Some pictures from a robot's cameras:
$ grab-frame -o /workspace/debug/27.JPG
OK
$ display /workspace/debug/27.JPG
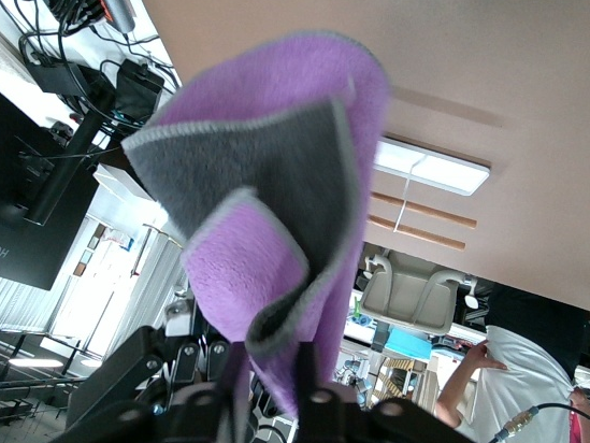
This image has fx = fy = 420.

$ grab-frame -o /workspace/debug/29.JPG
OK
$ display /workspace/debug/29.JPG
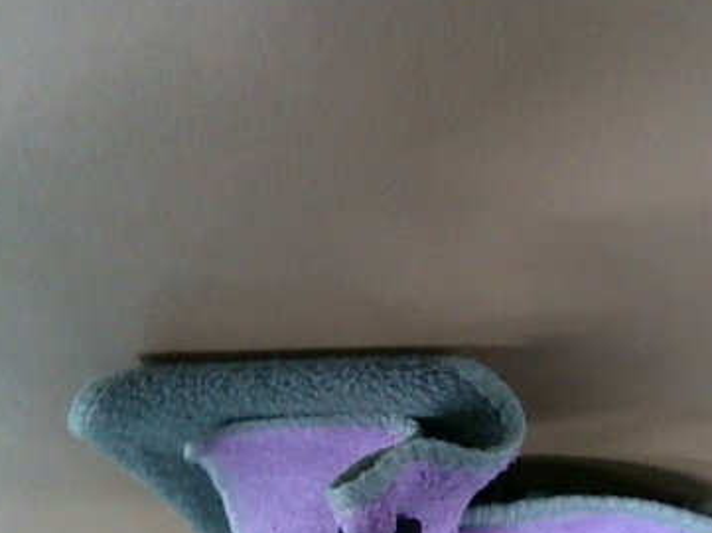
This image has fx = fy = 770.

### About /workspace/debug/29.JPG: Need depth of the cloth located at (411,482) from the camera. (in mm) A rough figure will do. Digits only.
146

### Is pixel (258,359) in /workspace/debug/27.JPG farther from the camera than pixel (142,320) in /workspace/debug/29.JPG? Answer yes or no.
No.

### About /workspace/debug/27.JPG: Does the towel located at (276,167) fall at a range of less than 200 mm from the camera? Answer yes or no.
Yes.

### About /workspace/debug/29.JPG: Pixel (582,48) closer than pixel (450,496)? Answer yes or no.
Yes.

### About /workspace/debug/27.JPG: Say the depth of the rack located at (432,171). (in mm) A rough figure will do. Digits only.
709

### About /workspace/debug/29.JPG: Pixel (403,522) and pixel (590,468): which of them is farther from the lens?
pixel (590,468)

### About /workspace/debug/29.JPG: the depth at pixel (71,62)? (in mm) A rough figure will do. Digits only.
134

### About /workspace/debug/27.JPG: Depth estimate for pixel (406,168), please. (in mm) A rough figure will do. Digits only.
730

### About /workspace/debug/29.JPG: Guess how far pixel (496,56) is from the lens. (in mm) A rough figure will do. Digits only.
113

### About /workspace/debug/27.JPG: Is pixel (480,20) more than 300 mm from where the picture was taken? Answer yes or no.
Yes.

